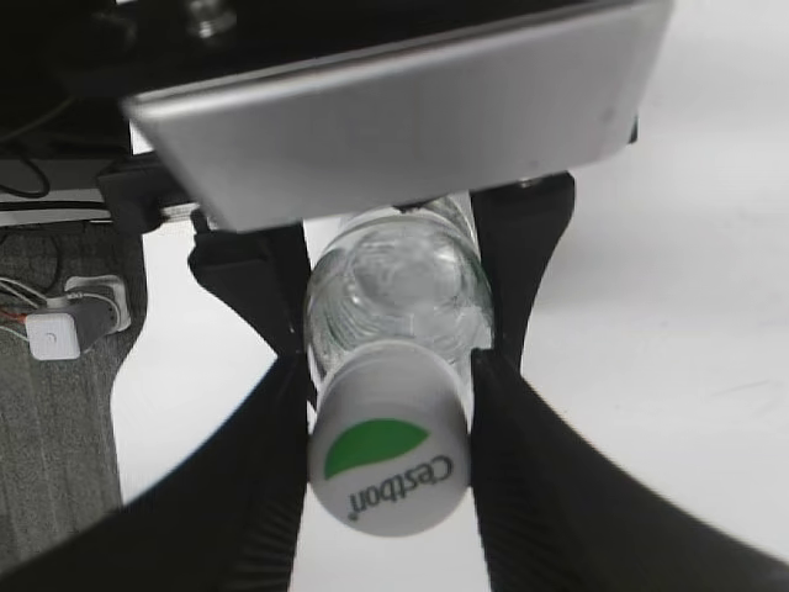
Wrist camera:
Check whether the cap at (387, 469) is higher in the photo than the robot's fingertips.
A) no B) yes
A
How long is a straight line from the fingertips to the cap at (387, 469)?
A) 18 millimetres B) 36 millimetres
A
